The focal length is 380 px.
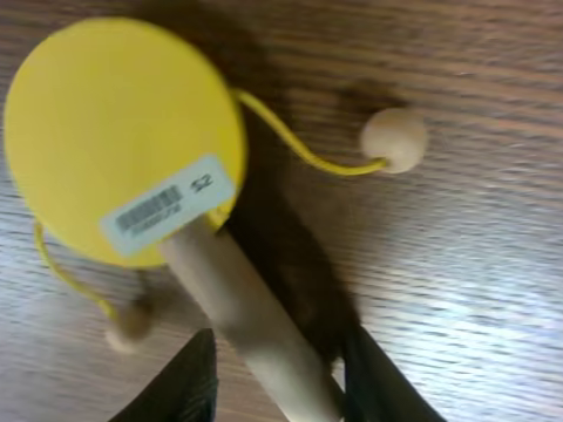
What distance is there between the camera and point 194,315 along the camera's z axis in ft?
0.33

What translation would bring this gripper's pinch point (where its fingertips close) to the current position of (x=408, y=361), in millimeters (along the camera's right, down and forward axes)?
(36, 4, 4)

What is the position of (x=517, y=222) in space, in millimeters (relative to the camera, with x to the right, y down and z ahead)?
(51, 2, 84)

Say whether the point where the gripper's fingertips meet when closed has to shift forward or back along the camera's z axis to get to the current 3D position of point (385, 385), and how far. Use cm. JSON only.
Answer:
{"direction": "back", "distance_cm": 2.8}

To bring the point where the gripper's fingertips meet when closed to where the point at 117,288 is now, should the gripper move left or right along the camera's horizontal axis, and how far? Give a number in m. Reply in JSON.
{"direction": "left", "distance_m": 0.041}

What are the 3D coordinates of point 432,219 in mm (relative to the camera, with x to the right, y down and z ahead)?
(34, 2, 86)

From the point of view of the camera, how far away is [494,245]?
0.09 m

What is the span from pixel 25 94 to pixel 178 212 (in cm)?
3.6

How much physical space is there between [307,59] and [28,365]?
0.12 metres

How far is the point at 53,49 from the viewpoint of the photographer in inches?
2.59

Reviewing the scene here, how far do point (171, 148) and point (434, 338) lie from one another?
0.08 m

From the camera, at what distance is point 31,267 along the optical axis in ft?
0.34

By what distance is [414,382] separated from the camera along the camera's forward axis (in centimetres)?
10.1

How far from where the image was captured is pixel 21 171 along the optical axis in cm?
7.4

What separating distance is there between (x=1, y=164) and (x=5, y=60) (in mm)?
26

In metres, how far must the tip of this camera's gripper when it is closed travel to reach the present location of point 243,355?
0.01

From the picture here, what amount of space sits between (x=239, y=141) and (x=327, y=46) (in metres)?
0.03

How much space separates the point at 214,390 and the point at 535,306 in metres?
0.08

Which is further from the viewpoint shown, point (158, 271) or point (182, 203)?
point (158, 271)

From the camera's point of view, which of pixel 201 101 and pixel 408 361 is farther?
pixel 408 361

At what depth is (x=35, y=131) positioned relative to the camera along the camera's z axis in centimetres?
7.1

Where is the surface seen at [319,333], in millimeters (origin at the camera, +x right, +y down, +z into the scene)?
(10, 32, 99)

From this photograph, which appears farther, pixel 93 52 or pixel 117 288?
pixel 117 288

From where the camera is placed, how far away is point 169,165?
0.07 m

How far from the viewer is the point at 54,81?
6.8 centimetres
